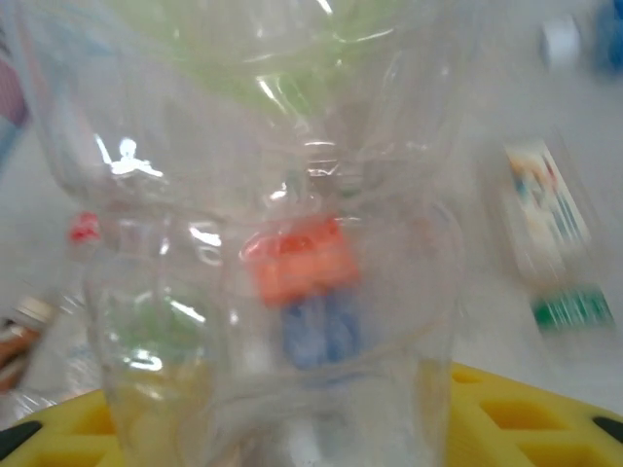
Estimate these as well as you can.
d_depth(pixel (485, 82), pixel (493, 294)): 8cm
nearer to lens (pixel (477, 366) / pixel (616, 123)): pixel (477, 366)
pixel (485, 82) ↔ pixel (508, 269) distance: 19cm
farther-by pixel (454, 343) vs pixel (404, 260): 5cm
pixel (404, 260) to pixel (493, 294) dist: 10cm
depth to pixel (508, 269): 29cm
